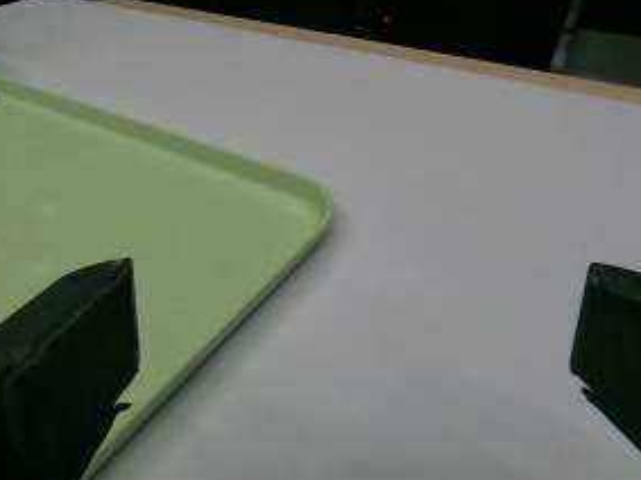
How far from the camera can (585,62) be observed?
1532 millimetres

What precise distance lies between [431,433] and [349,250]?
0.100 meters

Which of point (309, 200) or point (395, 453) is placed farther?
point (309, 200)

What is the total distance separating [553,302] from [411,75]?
253 millimetres

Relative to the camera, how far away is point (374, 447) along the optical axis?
16.7 centimetres

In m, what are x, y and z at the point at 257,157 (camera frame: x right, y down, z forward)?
(-0.041, -0.053, 0.312)

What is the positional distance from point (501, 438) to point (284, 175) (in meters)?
0.170

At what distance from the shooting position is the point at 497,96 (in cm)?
38.0

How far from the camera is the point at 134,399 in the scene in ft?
0.583

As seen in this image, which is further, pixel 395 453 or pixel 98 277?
pixel 395 453

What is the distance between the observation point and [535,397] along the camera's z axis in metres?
0.182

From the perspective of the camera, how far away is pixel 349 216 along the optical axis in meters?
0.267

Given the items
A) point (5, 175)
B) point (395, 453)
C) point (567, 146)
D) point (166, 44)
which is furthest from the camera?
point (166, 44)

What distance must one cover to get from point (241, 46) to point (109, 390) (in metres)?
0.442

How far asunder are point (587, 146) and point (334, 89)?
0.185 meters

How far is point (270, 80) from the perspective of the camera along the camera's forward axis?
0.404 metres

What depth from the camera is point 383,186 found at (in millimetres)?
288

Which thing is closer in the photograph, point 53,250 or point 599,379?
point 599,379

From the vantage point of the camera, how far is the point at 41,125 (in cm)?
33.8

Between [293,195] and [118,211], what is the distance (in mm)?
95

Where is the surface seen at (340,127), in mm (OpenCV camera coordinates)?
(14, -78, 344)

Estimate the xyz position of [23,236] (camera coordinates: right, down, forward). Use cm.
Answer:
(-15.2, -0.2, 24.7)

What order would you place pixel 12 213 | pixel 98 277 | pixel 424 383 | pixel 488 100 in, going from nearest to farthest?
pixel 98 277, pixel 424 383, pixel 12 213, pixel 488 100
